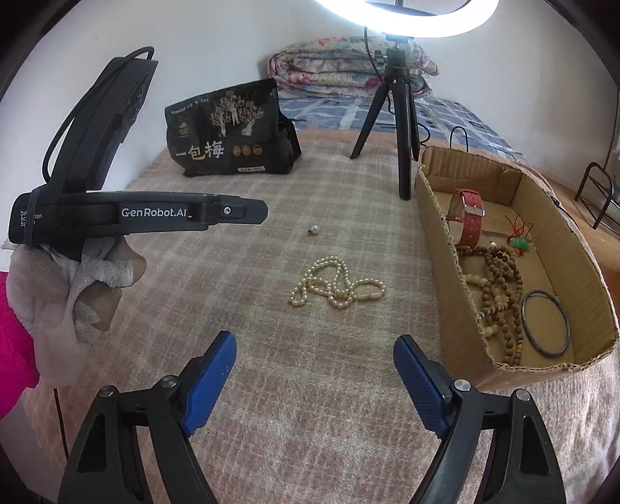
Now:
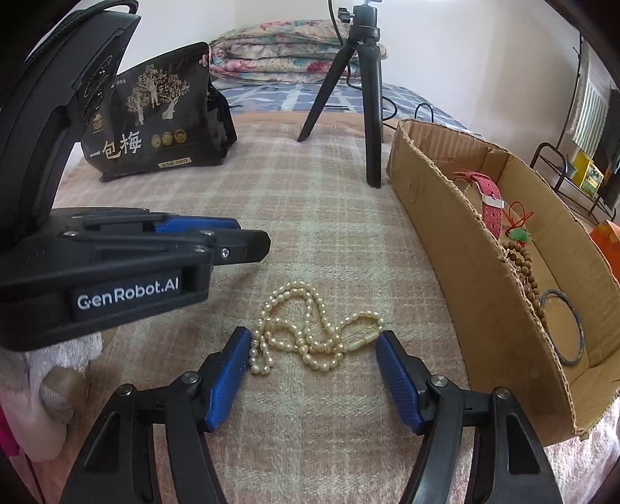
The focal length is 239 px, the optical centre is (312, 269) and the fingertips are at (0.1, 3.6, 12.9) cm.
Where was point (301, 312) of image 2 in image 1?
[332, 274]
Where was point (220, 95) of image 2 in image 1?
[287, 118]
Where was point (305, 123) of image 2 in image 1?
[356, 144]
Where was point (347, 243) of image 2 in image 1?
[371, 237]
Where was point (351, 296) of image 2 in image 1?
[367, 269]
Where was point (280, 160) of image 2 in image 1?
[334, 175]
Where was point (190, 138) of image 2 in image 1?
[265, 152]
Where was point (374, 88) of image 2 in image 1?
[404, 120]
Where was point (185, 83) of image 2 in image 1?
[260, 109]
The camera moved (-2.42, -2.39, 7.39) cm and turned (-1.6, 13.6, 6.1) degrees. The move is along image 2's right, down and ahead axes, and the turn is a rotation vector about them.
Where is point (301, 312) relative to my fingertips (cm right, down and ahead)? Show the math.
Same point in image 1: (332, 274)
Lens distortion: small
With the camera's turn undone = (332, 274) rotated by (1.6, -13.6, -6.1) degrees = (275, 268)
Parallax in y = 268 - 312 = -44 px
Pixels from centre = 268 - 269 = -1 px
Depth = (focal length * move down - pixels from centre * move ahead) / parallax = (239 * (-2.39) - (-1) * 7.39) / (-44) = (-571.21 - (-7.39)) / (-44) = -563.82 / (-44) = 12.8 cm
Right of the camera = (x - centre x) * depth / focal length = (301 - 312) * 12.8 / 239 = -0.6 cm
Down from the camera = (y - centre y) * depth / focal length = (312 - 269) * 12.8 / 239 = 2.3 cm
From the fingertips = (right, down, depth) - fingertips = (-0.6, 2.3, 12.8) - (0.1, 3.6, 12.9) = (-0.7, -1.3, -0.1) cm
Between the fingers? maybe
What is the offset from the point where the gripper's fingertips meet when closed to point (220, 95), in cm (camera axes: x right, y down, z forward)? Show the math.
Same point in image 1: (287, 118)
Lens distortion: too large to triangulate
Depth ~ 19.9 cm
Right of the camera ~ -10.2 cm
Down from the camera ~ -19.4 cm
From the fingertips = (right, down, depth) - fingertips = (-10.2, -19.4, 19.9) - (0.1, 3.6, 12.9) = (-10.3, -23.0, 7.0) cm
Between the fingers? no
